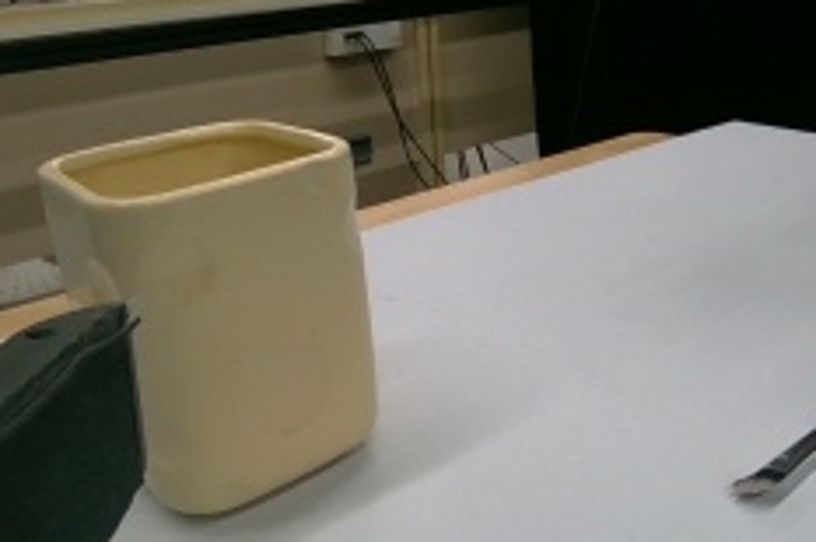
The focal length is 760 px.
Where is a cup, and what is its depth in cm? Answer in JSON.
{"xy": [201, 215], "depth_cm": 20.7}
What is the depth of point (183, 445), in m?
0.230
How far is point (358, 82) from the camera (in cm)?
167.5
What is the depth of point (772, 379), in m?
0.299
